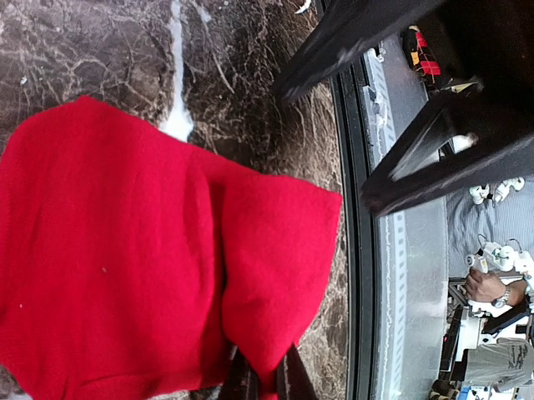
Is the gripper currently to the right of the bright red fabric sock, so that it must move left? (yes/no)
Yes

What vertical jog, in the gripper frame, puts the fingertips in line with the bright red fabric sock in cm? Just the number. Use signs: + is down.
-4.2

